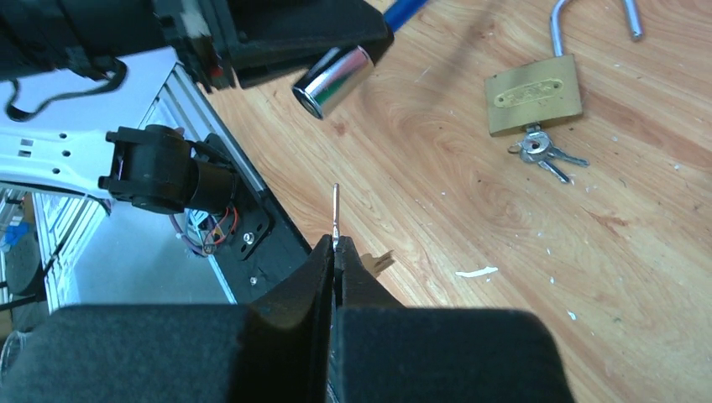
In camera coordinates, the spot at [395, 67] has a depth of 0.375 metres.
The spot at [399, 257] is more remote from the camera than the spot at [619, 308] by 0.096 metres.
Relative to the camera, the spot at [674, 306] sits at a depth of 0.224 metres.
The distance between the lens and the spot at [232, 65] is 0.159 metres.
In the real scene, the spot at [627, 76] and the spot at [674, 306] are separated by 0.160 metres, point to point.
